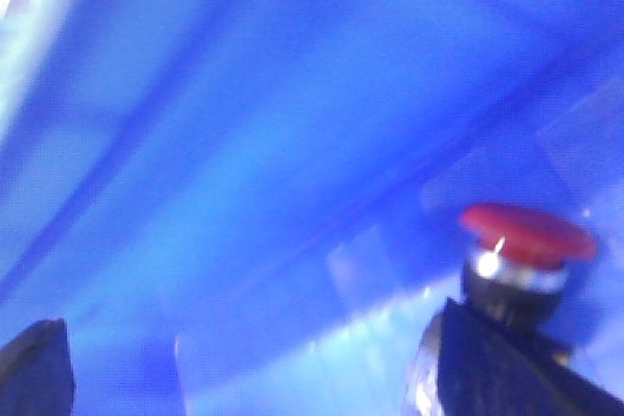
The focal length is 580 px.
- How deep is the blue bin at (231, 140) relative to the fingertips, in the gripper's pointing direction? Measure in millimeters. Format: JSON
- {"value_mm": 80}
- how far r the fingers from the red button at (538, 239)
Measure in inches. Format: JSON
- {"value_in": 4.0}
